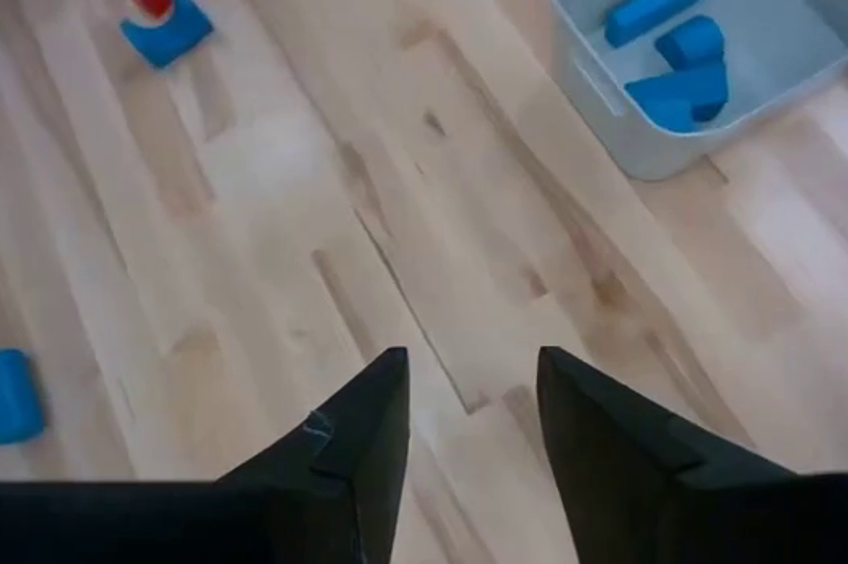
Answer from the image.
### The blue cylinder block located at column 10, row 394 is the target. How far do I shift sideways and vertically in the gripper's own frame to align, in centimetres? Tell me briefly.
The gripper should go 30.6 centimetres left and 14.1 centimetres down.

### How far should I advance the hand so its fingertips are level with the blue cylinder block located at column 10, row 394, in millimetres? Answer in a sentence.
In the pointing direction, the distance still to close between the jaws and the blue cylinder block located at column 10, row 394 is 212 millimetres.

